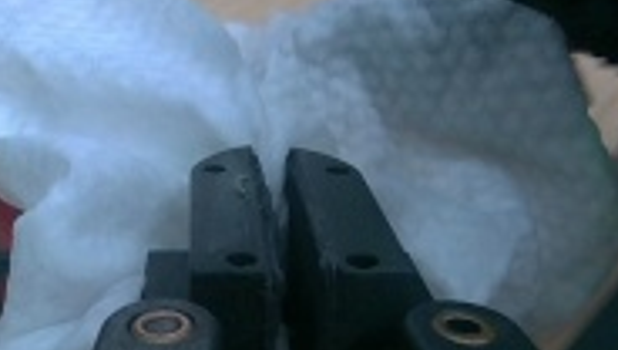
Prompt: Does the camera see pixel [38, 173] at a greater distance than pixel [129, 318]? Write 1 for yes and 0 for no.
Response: 1

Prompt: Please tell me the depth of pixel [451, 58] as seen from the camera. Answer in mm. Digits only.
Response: 107

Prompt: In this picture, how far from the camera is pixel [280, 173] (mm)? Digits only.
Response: 107

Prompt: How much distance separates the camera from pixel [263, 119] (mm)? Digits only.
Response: 115

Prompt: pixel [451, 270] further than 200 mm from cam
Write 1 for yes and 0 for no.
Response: 0

